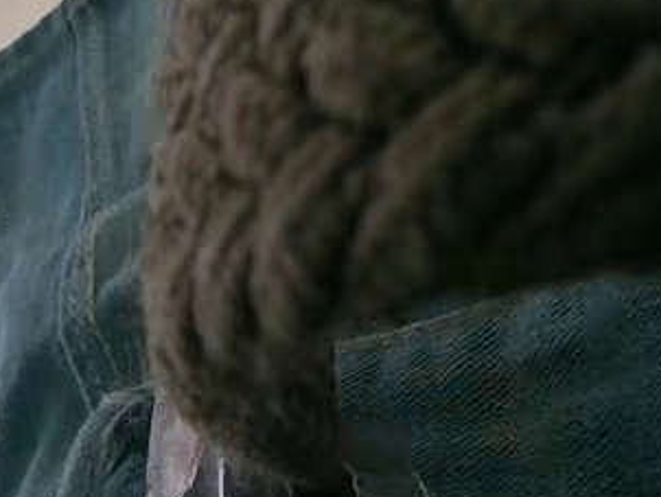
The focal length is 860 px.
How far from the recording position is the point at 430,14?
0.190 feet

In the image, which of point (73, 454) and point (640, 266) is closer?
point (640, 266)

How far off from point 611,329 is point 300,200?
0.257ft

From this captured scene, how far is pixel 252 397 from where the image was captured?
6.5 cm

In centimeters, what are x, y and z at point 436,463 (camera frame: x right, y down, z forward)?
(1.7, 3.4, 13.6)

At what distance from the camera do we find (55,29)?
33.1 centimetres

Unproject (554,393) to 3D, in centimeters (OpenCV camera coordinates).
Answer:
(3.3, 2.2, 12.9)

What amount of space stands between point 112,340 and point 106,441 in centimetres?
3.8

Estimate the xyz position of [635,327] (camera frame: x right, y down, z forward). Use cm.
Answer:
(4.3, 1.1, 12.6)

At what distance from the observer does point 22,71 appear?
34.4 centimetres

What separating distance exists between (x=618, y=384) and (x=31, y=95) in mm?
268

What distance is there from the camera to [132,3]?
0.294 metres

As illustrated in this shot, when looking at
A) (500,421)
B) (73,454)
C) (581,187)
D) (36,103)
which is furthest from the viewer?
(36,103)

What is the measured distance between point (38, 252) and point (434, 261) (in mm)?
231

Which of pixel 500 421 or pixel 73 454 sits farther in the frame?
pixel 73 454

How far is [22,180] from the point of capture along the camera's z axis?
0.304 m

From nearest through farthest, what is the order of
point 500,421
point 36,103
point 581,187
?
point 581,187 → point 500,421 → point 36,103

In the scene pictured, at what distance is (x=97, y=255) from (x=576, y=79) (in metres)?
0.194

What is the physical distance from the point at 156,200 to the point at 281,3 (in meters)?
0.020

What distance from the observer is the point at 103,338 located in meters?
0.213

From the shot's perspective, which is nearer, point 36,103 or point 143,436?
point 143,436

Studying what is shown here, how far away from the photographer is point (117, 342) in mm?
210

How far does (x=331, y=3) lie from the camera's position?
6.3 centimetres
